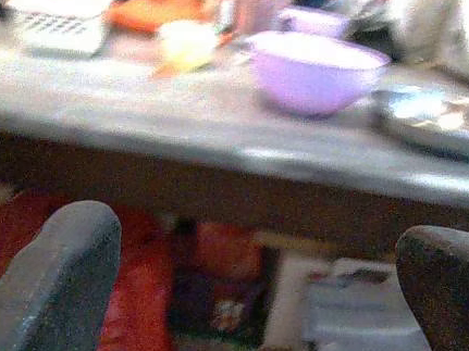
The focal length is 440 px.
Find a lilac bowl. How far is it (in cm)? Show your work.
Location: (310, 74)
Edge pixels: (253, 65), (375, 86)
Size in pixels = √((375 − 253)² + (86 − 65)²) = 124 px
True size ≈ 12.6 cm
Distance = focal length × true size ÷ size in pixels = 440 × 12.6 ÷ 124 = 44.7 cm
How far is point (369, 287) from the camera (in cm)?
94.7
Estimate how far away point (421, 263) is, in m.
0.10
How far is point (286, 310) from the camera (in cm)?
103.6
